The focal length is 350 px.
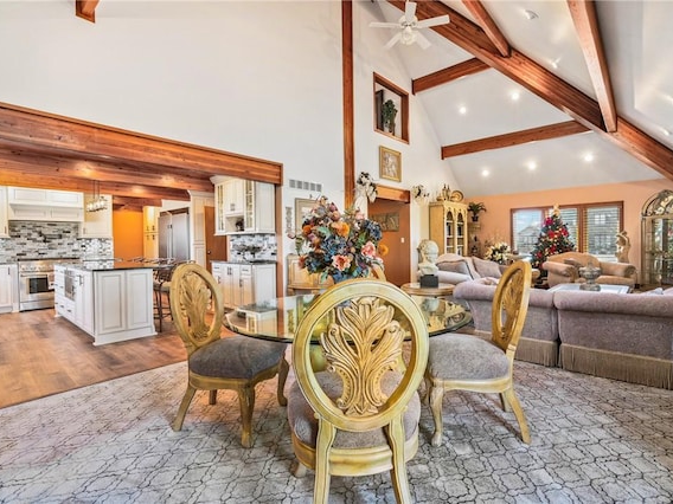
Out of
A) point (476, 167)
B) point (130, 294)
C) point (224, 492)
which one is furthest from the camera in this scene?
point (476, 167)

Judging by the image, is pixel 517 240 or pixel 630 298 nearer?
pixel 630 298

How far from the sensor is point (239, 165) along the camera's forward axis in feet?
15.8

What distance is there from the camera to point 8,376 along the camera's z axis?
3140 millimetres

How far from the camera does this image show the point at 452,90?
729cm

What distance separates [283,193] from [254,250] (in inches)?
45.7

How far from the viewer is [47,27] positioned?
3.29 m

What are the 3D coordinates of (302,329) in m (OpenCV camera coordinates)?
(-0.11, 0.26, 1.16)

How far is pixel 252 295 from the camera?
17.3ft

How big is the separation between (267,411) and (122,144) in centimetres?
317

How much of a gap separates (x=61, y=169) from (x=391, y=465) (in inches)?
246

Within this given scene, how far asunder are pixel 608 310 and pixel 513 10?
11.7 ft

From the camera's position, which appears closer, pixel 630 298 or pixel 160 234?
pixel 630 298

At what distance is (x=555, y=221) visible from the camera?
7.14 m

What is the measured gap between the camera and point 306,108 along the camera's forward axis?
18.3 ft

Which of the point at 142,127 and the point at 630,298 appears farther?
the point at 142,127

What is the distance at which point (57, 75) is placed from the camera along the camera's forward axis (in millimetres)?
3351

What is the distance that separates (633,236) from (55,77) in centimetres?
943

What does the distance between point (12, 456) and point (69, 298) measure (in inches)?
144

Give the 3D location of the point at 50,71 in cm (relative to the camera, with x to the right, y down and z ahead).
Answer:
(-263, -167, 332)

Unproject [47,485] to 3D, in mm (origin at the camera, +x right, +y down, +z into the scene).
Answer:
(-1373, 1117, 1719)

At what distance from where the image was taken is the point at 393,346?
123cm

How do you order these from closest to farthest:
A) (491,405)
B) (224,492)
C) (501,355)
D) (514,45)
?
(224,492), (501,355), (491,405), (514,45)
